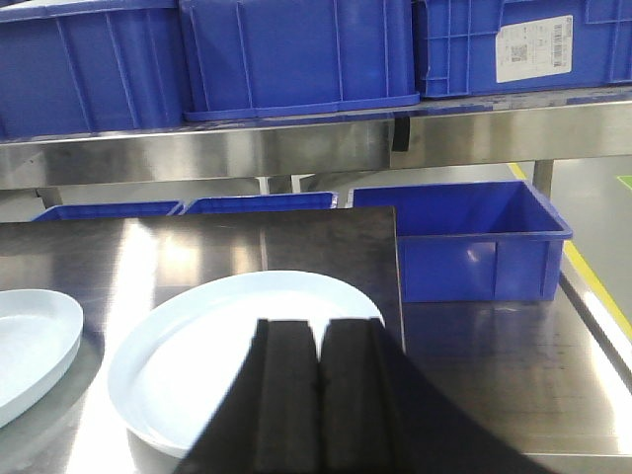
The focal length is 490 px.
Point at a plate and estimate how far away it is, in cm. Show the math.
Pixel: (174, 369)
Opposite edges: (122, 415), (323, 275)
Size in pixels = sqrt((323 - 122)^2 + (415 - 275)^2) = 245 px
Actual size: about 16.6 cm
Distance from the camera = focal length * actual size / size in pixels = 490 * 16.6 / 245 = 33.2 cm
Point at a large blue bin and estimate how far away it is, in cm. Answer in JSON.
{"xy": [89, 64], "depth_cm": 64.2}
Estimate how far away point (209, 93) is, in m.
0.732
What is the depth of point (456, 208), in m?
1.348
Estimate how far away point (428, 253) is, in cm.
112.0
